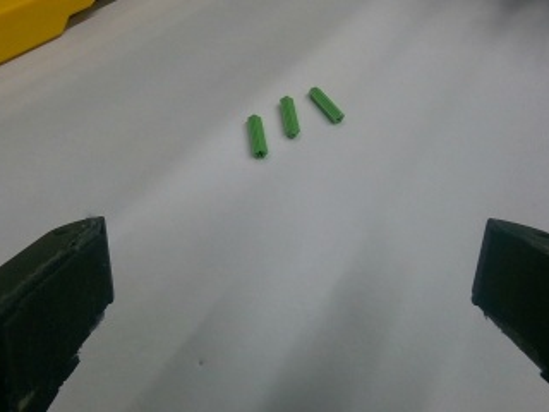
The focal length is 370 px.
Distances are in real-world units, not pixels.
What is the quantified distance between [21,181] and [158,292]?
0.270 ft

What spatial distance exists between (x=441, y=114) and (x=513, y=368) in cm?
13.7

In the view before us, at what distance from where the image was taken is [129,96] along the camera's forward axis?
196 millimetres

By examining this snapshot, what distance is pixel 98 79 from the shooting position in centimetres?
20.1

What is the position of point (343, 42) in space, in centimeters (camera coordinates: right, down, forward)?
(4.6, -10.8, 24.8)

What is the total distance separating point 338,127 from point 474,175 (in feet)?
0.24

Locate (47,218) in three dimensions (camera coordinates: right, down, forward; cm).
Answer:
(-9.5, 0.5, 15.1)

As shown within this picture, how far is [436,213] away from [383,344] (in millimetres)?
70

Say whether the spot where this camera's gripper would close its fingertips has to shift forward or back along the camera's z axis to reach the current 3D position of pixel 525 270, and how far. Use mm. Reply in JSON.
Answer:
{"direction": "back", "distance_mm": 37}

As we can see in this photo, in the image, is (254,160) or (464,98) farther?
(464,98)

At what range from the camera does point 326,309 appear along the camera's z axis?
145mm

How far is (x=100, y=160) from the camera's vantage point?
6.75 inches

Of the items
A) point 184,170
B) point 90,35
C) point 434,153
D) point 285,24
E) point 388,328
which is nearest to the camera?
point 388,328

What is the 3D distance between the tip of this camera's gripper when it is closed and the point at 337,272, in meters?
0.05

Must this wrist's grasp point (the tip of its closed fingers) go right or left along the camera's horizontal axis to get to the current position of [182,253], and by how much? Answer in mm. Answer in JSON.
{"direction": "left", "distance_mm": 42}

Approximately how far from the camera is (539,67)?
25.5 centimetres

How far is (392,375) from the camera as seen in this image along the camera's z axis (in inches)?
5.28

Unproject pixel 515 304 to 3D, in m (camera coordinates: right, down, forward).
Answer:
(0.050, 0.021, 0.079)

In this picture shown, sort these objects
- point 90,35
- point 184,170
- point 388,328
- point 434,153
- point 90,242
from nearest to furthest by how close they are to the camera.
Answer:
point 90,242
point 388,328
point 184,170
point 434,153
point 90,35

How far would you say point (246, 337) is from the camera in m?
0.14

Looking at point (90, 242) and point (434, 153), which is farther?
point (434, 153)

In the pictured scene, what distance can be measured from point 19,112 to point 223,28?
132 millimetres

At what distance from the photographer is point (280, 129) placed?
19.6 centimetres

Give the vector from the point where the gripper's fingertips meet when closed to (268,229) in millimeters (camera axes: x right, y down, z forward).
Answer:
(-8, 2, 48)

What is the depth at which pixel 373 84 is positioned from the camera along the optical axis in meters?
0.23

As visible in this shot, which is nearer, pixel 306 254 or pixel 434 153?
pixel 306 254
